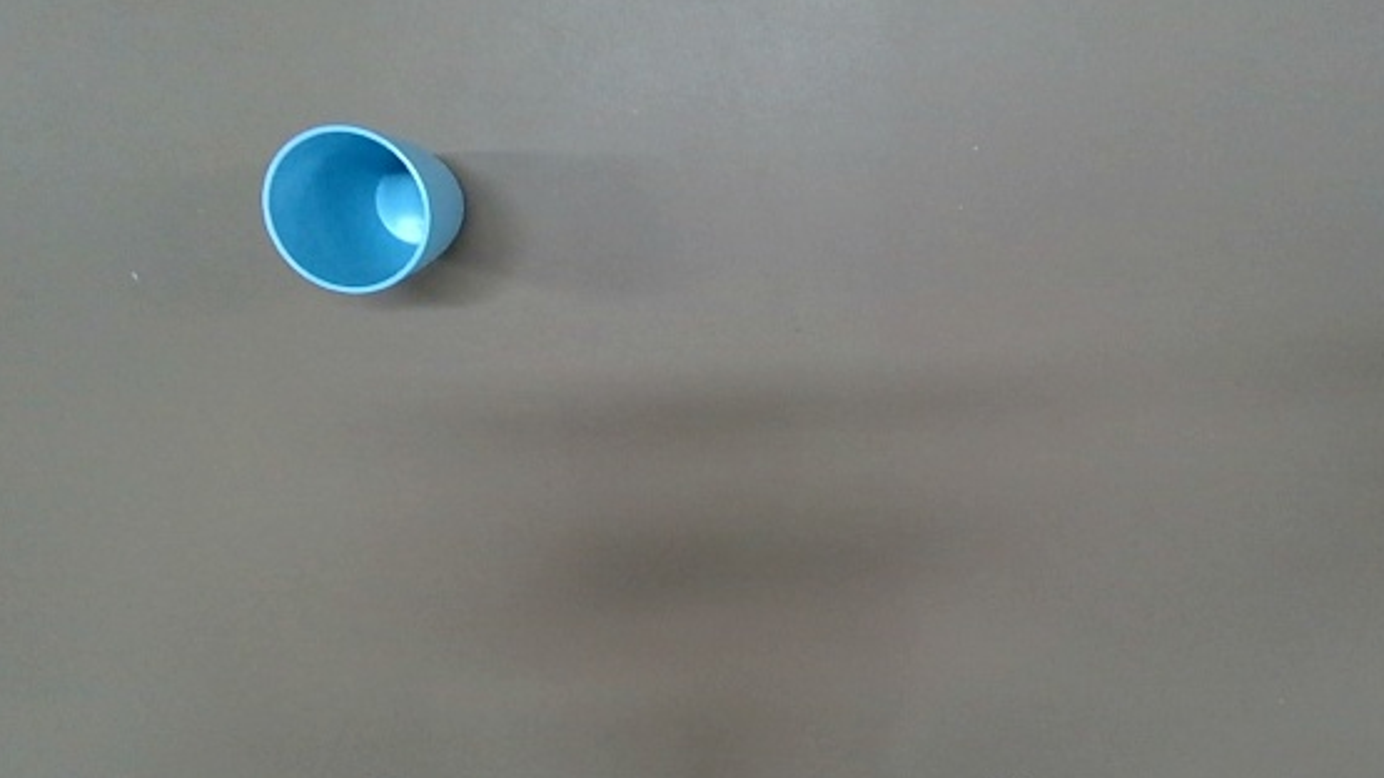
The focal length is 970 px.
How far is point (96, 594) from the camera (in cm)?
62.4
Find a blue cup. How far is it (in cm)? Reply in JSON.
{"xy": [360, 203], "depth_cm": 53.9}
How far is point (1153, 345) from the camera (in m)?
0.59
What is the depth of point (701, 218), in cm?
56.4
